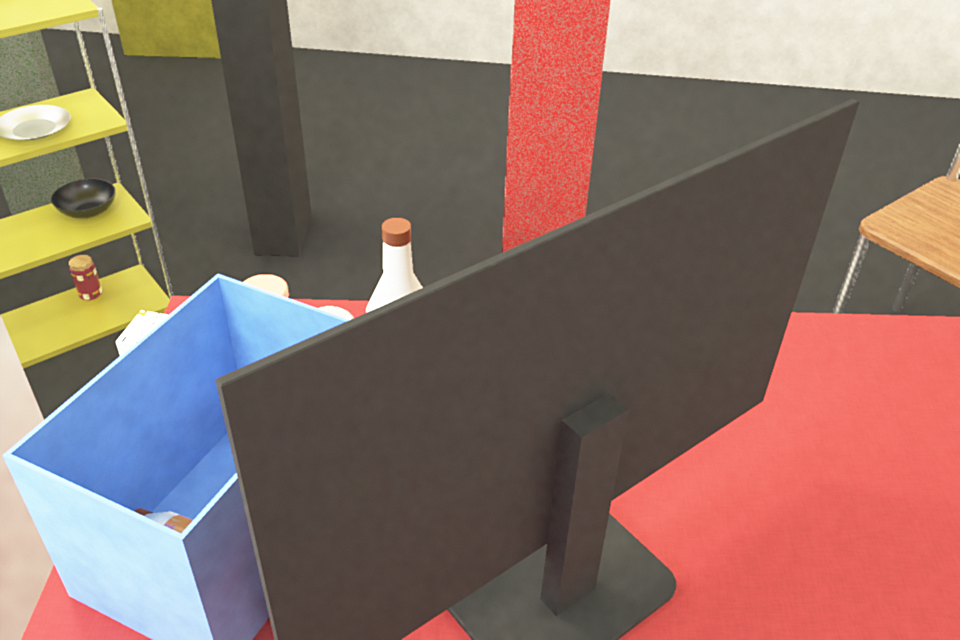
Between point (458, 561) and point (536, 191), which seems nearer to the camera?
point (458, 561)

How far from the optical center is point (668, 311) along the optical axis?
30.91 inches

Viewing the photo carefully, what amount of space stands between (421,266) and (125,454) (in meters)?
1.937

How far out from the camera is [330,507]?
2.071ft

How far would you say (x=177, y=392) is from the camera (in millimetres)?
999

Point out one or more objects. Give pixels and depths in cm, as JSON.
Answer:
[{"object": "monitor", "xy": [525, 409], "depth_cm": 72.4}]

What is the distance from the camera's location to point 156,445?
3.259 ft

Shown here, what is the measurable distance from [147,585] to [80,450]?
15.5cm

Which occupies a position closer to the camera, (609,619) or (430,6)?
(609,619)

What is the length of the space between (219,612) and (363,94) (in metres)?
3.171

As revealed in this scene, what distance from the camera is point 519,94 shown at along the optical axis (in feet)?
7.565

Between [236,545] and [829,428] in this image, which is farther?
[829,428]

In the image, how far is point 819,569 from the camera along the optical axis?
992mm

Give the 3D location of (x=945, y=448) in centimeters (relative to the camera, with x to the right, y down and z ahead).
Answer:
(58.5, 16.2, 113.4)

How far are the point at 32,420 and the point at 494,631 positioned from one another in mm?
953

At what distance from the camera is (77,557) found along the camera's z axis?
2.840 feet

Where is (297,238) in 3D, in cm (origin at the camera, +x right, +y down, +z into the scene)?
(-57.3, -25.6, 283.0)

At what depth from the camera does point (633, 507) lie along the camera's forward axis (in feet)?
3.447
